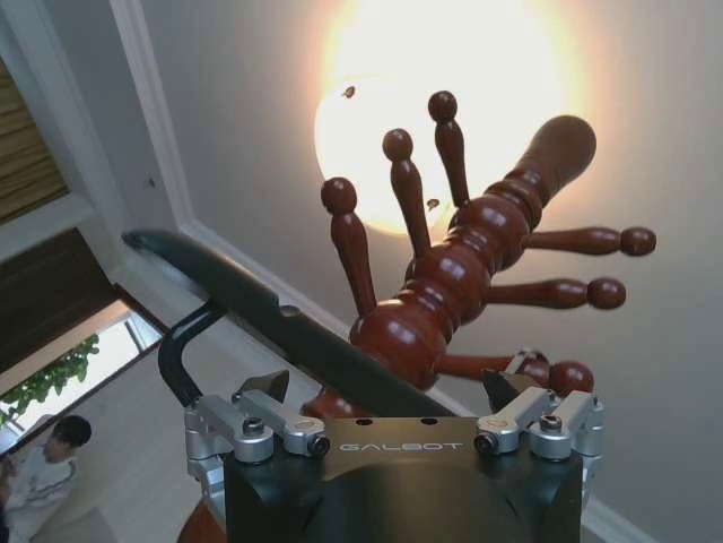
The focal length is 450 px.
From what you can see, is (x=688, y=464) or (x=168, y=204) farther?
(x=168, y=204)

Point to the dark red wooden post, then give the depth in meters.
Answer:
(452, 294), 0.409 meters

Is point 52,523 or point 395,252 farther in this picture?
point 52,523

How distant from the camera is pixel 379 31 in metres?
1.36

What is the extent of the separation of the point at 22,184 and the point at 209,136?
227.0 centimetres

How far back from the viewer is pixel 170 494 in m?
3.25

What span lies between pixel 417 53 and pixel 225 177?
195.2 cm

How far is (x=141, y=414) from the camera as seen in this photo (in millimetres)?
3624

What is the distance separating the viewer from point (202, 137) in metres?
2.80

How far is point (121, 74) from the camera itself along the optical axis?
8.716ft

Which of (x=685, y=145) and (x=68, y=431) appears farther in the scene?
(x=68, y=431)

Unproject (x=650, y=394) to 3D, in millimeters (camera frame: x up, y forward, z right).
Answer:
(-480, 1820, 1175)

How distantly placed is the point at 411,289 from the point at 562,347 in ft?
5.89

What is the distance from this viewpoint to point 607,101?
127.7 cm

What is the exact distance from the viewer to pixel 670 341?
1.62m

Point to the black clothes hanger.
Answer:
(284, 328)

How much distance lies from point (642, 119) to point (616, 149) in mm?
112

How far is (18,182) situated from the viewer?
3798 mm

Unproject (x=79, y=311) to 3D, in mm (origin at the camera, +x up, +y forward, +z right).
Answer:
(-323, 4181, -2686)
